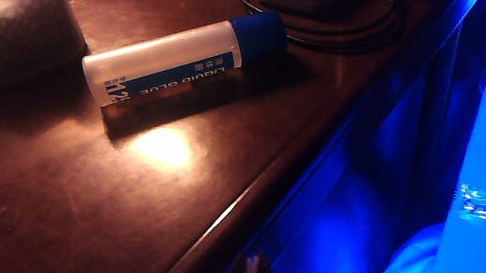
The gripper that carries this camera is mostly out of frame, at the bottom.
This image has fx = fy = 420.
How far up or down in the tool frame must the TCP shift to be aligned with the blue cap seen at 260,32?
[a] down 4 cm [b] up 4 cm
[a]
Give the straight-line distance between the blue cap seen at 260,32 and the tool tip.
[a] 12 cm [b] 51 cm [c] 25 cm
[c]
